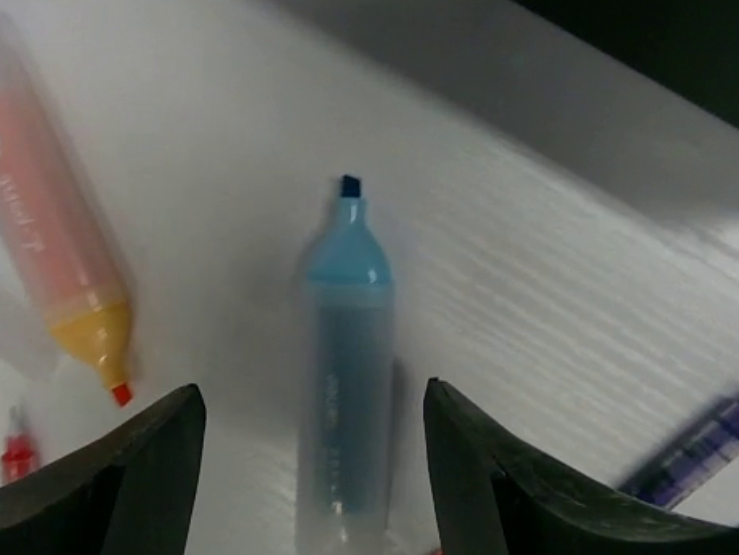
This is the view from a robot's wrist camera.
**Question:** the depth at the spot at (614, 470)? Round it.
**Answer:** 17cm

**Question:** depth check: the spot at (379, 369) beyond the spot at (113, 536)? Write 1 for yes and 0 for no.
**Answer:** 1

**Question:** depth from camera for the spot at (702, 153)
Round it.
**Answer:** 16cm

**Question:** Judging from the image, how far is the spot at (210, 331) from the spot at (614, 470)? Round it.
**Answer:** 11cm

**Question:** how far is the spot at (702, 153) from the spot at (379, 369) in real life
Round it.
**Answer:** 9cm

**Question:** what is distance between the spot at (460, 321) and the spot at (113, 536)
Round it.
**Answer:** 10cm

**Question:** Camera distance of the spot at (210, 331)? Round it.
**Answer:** 17cm

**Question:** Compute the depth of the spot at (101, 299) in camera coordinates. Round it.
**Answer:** 17cm

